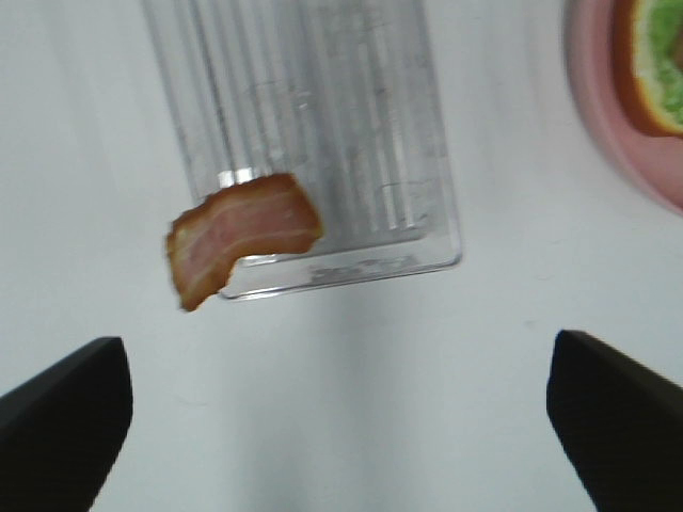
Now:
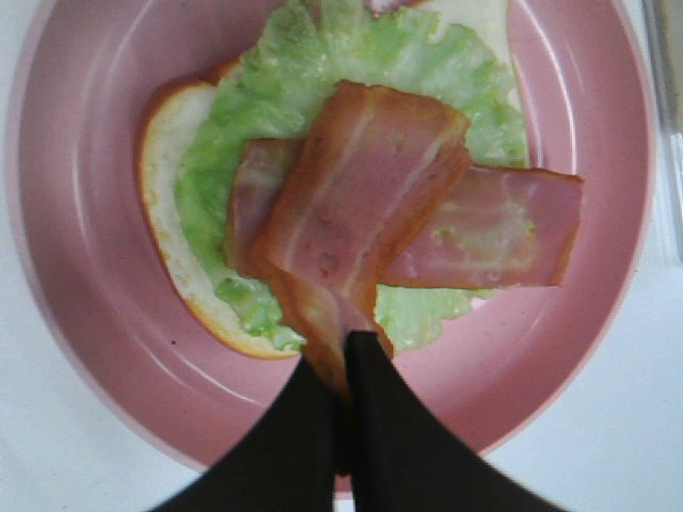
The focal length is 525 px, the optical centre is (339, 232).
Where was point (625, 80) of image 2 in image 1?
out of view
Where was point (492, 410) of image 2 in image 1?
out of view
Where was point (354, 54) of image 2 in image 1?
out of view
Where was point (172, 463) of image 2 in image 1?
[580, 199]
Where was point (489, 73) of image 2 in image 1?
out of view
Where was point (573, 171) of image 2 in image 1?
out of view
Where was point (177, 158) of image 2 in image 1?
out of view
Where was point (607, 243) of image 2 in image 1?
out of view
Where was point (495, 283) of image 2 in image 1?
out of view
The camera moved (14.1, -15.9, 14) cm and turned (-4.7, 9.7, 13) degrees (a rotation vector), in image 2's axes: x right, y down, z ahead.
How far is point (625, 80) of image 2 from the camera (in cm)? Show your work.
In image 1: out of view, so can't triangulate
Depth ~ 18.4 cm
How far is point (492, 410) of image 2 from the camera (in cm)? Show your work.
In image 1: out of view, so can't triangulate
Depth ~ 20.4 cm
